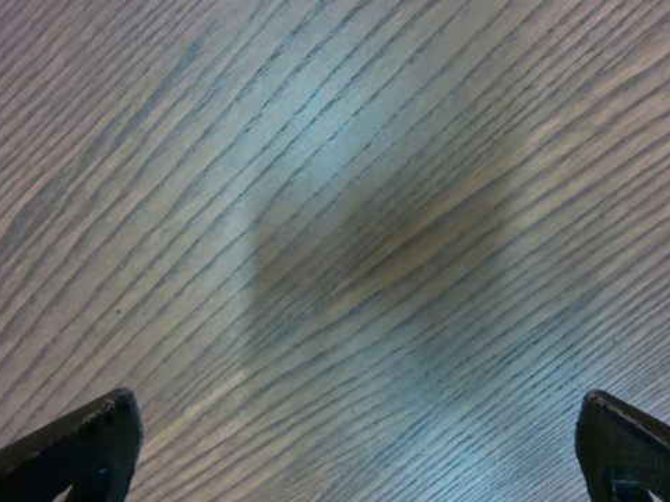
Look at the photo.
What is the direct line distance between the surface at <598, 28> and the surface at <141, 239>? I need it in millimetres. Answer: Estimated: 213 mm.
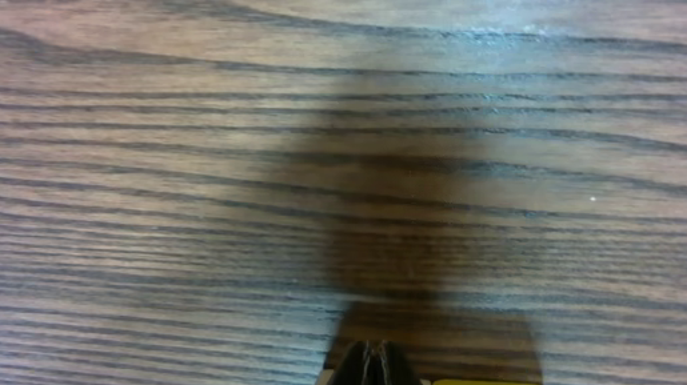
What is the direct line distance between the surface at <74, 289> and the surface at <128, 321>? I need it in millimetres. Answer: Estimated: 19 mm.
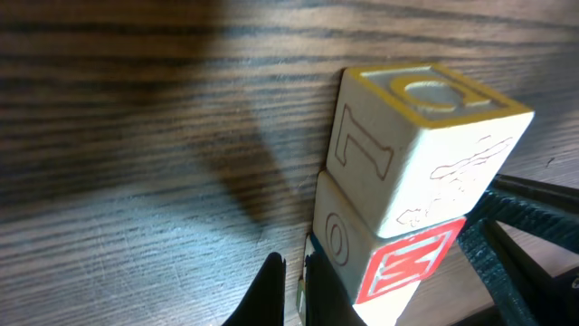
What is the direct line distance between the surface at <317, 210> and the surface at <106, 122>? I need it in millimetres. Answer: Estimated: 65 mm.
